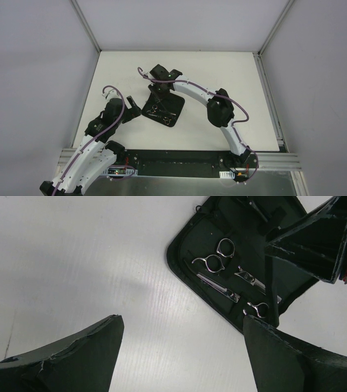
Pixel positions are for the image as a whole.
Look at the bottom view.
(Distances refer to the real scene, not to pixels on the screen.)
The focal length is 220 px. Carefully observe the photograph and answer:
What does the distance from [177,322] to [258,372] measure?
0.186 m

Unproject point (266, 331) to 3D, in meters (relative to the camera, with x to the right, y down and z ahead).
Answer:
(0.047, 0.019, 0.102)

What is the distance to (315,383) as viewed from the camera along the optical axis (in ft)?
0.205

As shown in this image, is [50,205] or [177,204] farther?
[177,204]

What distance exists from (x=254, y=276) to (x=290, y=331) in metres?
0.136

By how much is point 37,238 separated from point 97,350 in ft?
0.621

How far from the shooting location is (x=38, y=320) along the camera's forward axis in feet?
0.785

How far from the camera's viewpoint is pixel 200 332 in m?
0.308

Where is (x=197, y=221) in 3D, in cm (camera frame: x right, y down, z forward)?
(3.1, -9.5, 27.5)

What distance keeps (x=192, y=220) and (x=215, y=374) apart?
0.766 feet

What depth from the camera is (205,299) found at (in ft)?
0.971

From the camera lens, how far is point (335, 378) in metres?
0.054

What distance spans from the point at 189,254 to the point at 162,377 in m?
0.177

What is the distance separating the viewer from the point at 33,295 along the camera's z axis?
0.235 meters

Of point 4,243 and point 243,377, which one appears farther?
point 243,377

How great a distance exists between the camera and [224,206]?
0.925 feet

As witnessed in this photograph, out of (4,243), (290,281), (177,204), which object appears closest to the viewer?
(4,243)

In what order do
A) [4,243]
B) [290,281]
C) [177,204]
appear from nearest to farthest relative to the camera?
1. [4,243]
2. [177,204]
3. [290,281]

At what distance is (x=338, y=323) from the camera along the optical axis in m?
0.406

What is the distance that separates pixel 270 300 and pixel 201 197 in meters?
0.183

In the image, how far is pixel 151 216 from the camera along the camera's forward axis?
267 mm

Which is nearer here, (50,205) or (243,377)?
(50,205)

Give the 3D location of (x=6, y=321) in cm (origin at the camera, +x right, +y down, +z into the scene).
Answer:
(-18.1, 3.0, 23.0)
